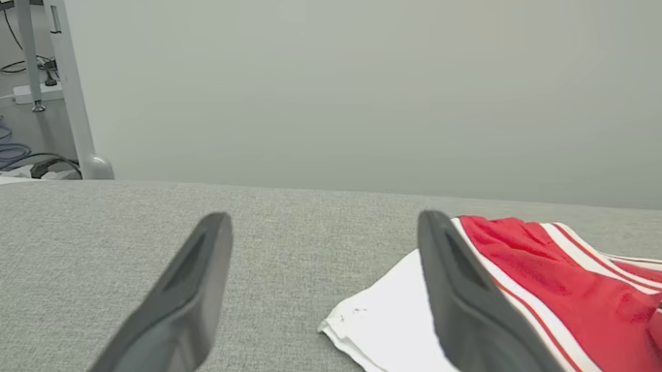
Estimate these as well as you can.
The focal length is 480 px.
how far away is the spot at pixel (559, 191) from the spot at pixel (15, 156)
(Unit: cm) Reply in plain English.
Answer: As the crow flies, the spot at pixel (15, 156) to the spot at pixel (559, 191) is 123.0 cm.
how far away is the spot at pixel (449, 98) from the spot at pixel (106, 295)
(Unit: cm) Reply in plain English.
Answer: As the crow flies, the spot at pixel (106, 295) to the spot at pixel (449, 98) is 46.7 cm.
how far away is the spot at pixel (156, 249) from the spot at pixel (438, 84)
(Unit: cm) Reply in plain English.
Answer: As the crow flies, the spot at pixel (438, 84) to the spot at pixel (156, 249) is 41.0 cm.
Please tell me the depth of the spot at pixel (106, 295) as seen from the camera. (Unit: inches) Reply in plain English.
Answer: The range from the camera to the spot at pixel (106, 295) is 10.9 in.
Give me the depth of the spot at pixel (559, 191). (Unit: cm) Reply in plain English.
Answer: The range from the camera to the spot at pixel (559, 191) is 65.6 cm.
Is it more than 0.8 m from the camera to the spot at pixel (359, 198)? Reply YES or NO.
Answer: NO.
